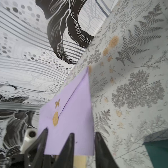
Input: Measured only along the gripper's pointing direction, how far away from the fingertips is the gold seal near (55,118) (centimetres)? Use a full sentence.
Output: Along where the gripper points, the separation between its tips and the gold seal near (55,118) is 8.2 cm.
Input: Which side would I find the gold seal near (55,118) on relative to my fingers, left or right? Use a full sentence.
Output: To center on the gold seal near (55,118), the arm must translate left.
